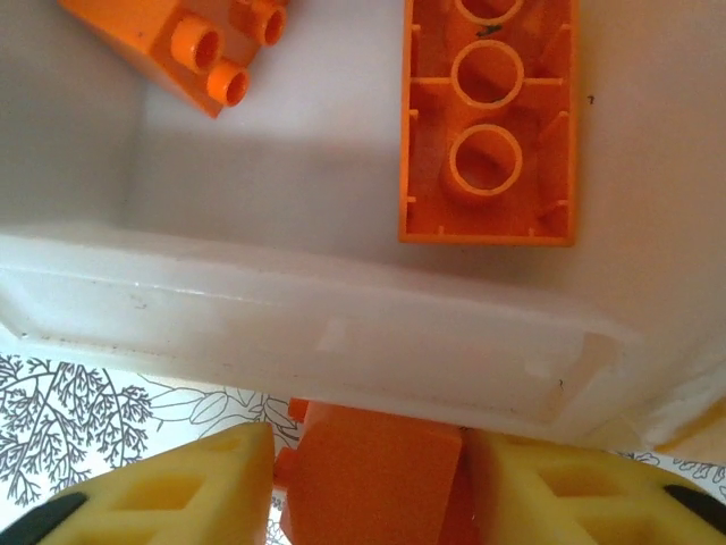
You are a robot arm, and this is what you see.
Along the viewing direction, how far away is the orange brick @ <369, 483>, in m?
0.08 m
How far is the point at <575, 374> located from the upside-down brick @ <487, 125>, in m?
0.05 m
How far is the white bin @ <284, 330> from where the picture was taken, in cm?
7 cm
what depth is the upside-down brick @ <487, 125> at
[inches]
3 in
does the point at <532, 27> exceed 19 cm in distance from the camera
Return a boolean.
false
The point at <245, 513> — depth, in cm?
7 cm
